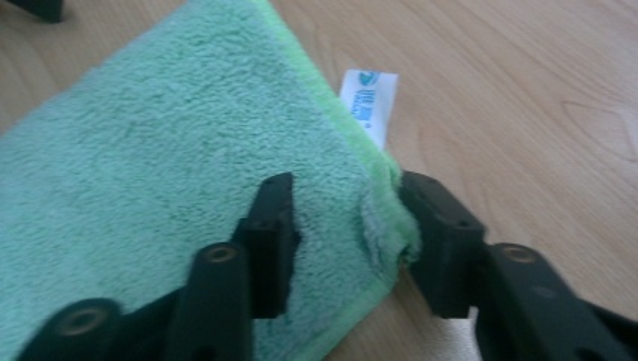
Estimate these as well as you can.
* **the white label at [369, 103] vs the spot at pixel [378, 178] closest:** the spot at pixel [378, 178]
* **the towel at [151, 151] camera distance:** 0.104 m
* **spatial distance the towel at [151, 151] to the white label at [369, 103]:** 0.080 m
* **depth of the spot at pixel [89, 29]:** 0.148 m
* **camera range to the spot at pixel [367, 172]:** 0.095 m
